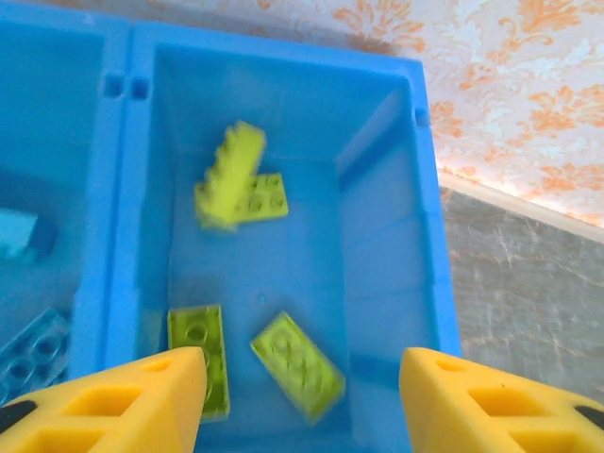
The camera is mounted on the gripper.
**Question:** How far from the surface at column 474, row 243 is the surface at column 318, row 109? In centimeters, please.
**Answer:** About 19.1 cm.

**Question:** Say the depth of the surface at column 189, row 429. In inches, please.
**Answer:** About 3.3 in.

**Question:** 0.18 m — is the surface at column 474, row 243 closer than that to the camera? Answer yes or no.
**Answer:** No.

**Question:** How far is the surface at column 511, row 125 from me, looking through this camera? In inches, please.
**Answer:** About 10.8 in.

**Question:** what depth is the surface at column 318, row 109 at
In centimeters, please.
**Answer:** About 22.7 cm.

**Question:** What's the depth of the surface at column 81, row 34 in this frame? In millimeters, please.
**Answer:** About 165 mm.

